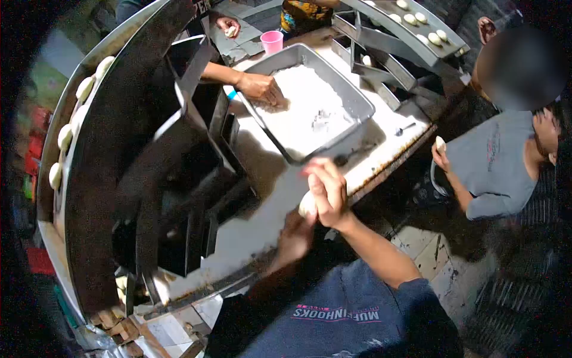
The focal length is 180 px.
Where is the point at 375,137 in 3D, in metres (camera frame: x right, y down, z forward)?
(0.296, -0.137, 0.588)

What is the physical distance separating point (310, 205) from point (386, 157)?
42.0cm

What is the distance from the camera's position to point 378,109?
61.7cm

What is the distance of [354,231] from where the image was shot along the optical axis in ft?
1.040

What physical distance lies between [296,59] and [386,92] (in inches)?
14.86

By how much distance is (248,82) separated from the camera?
1.546 ft

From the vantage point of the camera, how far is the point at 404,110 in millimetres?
593

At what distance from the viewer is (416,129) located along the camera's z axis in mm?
585

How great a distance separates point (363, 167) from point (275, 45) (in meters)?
0.545

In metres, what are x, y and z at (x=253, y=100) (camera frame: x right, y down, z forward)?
(-0.124, -0.247, 0.554)

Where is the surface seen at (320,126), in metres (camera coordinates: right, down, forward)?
(0.097, -0.168, 0.596)

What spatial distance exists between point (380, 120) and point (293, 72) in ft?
1.216

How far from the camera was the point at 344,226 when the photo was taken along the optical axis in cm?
31.5

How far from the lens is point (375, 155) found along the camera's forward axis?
579 millimetres

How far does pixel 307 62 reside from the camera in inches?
23.41

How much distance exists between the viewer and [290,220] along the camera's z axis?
1.027ft
